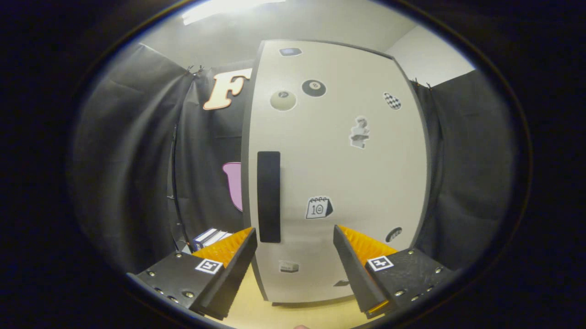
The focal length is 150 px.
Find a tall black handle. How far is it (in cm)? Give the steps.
Pixel: (268, 196)
Endpoints: (257, 197), (280, 197)
Span in pixels = 280 - 257 = 23 px
True span ≈ 3.1 cm
Distance from the camera = focal length · true span / span in pixels = 150 · 3.1 / 23 = 20.2 cm
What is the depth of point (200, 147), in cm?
63.3
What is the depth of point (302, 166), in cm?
20.0
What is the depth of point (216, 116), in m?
0.633
